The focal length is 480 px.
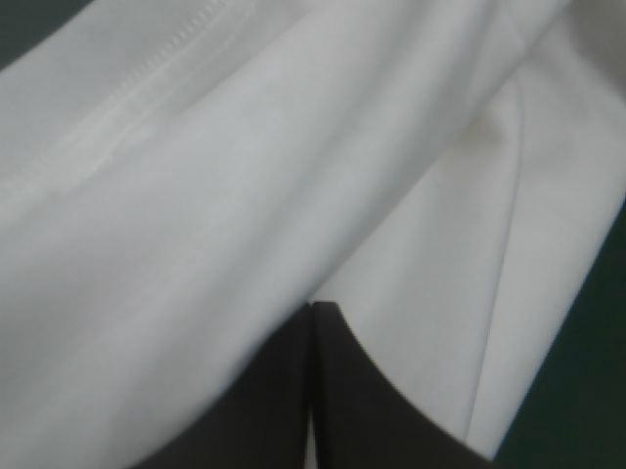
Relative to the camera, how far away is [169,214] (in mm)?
109

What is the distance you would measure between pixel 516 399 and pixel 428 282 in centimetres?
5.0

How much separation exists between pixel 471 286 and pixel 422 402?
0.126ft

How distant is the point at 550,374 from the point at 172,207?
136mm

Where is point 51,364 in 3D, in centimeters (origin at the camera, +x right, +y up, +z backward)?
(-5.2, -3.1, -9.8)

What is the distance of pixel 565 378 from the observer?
0.166m

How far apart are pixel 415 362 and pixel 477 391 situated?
1.06 inches

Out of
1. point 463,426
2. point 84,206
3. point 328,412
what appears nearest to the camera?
point 328,412

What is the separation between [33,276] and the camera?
98 mm

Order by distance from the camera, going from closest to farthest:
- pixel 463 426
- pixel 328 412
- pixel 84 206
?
pixel 328 412
pixel 84 206
pixel 463 426

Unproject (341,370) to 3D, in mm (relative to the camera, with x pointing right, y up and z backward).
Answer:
(6, -28, -85)

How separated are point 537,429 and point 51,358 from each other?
0.146 metres

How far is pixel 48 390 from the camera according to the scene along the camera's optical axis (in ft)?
0.317

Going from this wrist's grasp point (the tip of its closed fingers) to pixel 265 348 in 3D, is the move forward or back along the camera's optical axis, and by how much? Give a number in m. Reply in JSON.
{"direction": "back", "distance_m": 0.028}

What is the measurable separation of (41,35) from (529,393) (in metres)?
0.171

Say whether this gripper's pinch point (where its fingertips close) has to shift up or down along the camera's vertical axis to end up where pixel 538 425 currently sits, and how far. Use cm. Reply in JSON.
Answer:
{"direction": "down", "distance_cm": 3.9}

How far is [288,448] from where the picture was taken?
0.203 ft

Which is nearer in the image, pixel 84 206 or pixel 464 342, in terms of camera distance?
pixel 84 206

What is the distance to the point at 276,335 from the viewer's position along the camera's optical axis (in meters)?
0.098

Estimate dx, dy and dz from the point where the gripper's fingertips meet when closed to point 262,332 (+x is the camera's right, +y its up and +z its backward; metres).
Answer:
(-0.012, 0.003, 0.009)

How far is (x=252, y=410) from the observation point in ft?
0.237

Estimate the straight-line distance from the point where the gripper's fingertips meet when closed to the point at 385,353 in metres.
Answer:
0.026

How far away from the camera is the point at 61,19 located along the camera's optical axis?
10.9cm

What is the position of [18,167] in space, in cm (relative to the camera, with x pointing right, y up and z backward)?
(-6.0, 0.9, -10.1)

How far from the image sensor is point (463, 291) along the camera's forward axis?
0.150 m

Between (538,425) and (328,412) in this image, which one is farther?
(538,425)

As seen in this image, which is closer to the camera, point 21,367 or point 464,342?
point 21,367
